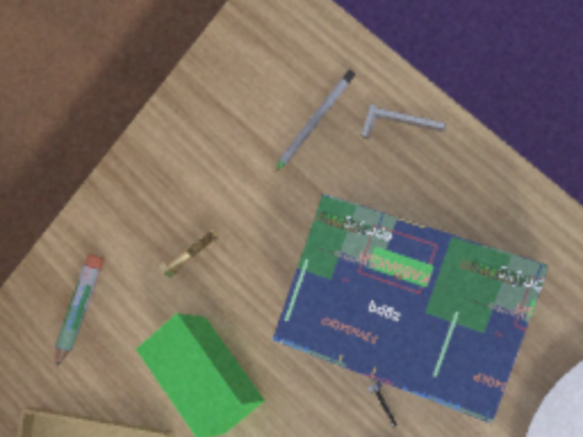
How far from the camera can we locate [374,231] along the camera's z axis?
0.45 metres

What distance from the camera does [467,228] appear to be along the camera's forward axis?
0.48 metres

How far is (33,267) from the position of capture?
26.18 inches

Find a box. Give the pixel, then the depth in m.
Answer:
(411, 306), 0.424 m

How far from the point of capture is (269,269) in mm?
551

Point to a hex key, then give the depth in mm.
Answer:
[399,117], 525 mm
